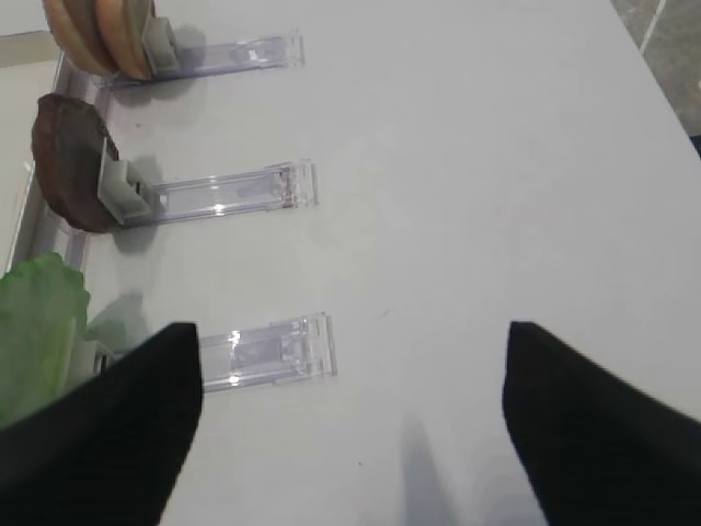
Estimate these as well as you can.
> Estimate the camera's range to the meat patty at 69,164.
approximately 29.9cm
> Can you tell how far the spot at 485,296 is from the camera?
approximately 32.3cm
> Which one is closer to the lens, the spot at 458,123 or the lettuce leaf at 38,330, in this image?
the lettuce leaf at 38,330
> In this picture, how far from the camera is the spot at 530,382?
approximately 10.7cm
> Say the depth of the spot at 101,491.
approximately 7.6cm
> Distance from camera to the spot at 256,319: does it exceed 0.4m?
no
